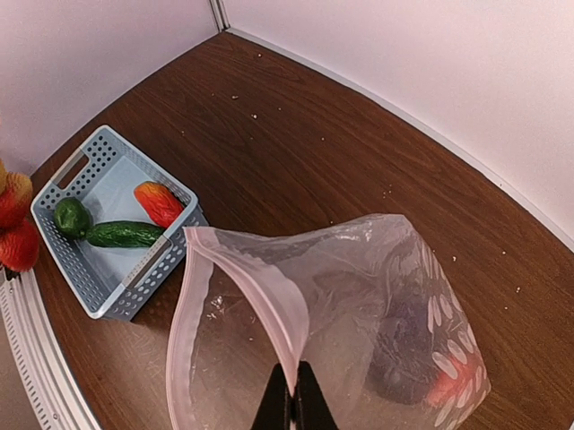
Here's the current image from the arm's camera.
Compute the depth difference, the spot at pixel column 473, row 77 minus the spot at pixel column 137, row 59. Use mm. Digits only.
-281
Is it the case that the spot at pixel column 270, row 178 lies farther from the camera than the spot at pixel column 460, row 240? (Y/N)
Y
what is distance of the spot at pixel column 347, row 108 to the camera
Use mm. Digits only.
523
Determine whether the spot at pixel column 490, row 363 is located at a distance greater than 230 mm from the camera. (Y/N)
Y
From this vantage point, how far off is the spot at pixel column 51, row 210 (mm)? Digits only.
436
